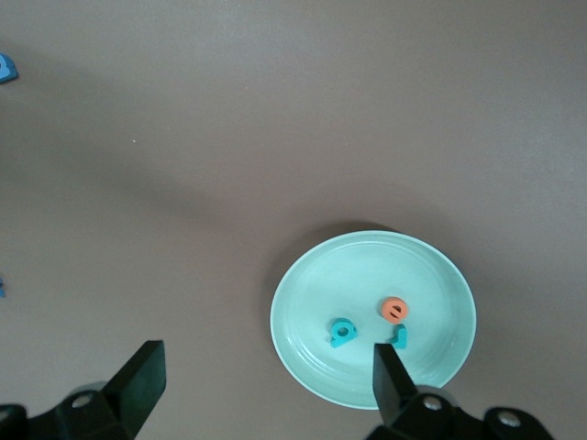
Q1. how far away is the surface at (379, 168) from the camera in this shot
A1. 33.0 cm

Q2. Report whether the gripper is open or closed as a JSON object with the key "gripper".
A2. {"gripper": "open"}

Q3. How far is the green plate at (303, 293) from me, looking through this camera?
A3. 36.4 cm

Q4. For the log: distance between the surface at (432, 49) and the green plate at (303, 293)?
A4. 25.5 cm

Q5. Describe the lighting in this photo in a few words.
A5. Dim, soft light with gentle shadows

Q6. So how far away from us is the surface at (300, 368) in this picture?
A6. 37.6 cm

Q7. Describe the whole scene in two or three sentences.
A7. A round turquoise plate sits on a plain grey-brown surface, holding a few small pieces in orange and teal. Two black gripper fingers reach in from the bottom edge, one of them overlapping the plate. Parts of blue objects are visible at the left edge.

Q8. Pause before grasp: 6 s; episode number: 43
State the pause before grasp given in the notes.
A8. 6 s

